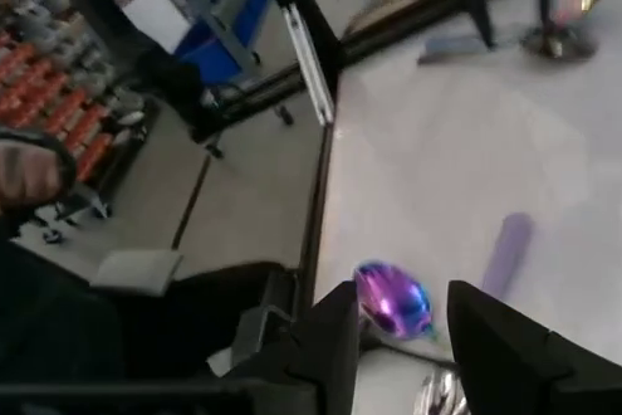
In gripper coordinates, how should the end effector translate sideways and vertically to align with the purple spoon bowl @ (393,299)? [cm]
right by 0.6 cm, down by 7.7 cm
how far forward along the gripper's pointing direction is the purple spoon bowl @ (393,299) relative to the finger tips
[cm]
13.1 cm
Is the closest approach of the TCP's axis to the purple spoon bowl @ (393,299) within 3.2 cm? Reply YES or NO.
NO
